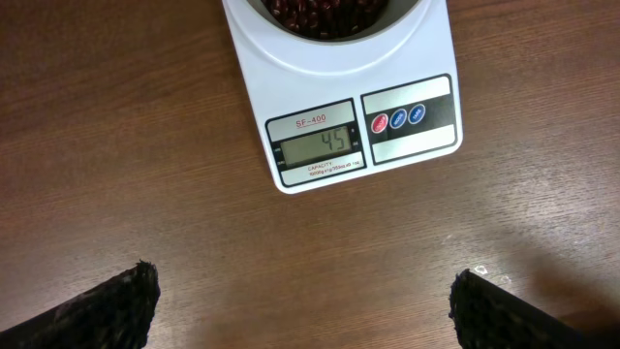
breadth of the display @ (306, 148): 2 centimetres
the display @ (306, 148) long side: 5 centimetres
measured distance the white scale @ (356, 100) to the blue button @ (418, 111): 5 centimetres
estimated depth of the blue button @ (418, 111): 24 centimetres
